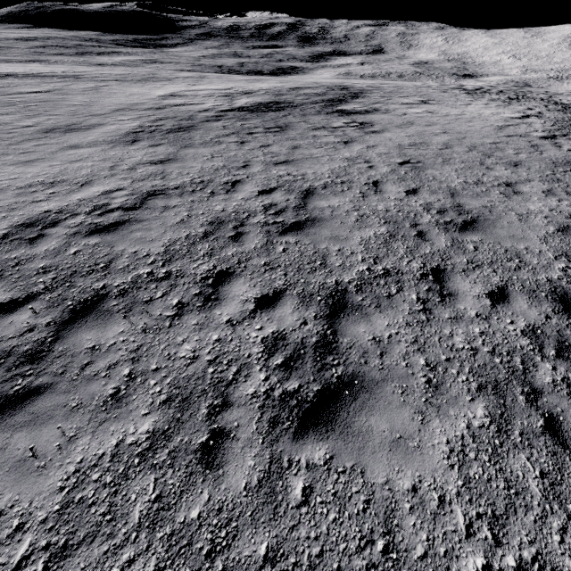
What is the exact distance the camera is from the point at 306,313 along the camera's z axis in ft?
15.4

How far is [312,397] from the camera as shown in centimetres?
367

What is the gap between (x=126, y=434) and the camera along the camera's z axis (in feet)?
10.8

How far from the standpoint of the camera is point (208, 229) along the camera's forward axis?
634cm

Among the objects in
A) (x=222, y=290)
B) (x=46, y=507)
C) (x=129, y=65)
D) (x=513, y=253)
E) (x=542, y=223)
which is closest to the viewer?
(x=46, y=507)

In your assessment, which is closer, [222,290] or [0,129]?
[222,290]

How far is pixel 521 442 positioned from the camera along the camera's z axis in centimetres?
337

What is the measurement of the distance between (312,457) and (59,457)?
2765 millimetres

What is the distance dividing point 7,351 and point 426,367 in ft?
19.4

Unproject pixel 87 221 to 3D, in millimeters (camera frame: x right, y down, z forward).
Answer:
(-4461, -1440, 6445)

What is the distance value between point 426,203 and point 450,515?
6.83 metres

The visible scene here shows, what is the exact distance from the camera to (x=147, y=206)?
704 cm

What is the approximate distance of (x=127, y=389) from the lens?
367 cm

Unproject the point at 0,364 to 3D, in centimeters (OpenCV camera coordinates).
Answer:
(-386, 107, 386)

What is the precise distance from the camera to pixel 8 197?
23.7 ft

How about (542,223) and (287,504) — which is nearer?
(287,504)

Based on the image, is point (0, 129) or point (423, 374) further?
point (0, 129)

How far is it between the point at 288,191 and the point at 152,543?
24.2ft

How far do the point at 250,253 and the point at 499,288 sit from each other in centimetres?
473

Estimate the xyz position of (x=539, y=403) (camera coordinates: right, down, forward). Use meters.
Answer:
(3.31, 1.54, 3.72)

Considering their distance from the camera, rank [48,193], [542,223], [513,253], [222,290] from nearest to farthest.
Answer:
[222,290], [513,253], [542,223], [48,193]

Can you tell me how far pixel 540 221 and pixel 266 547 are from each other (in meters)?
8.78

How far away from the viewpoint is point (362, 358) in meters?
4.11
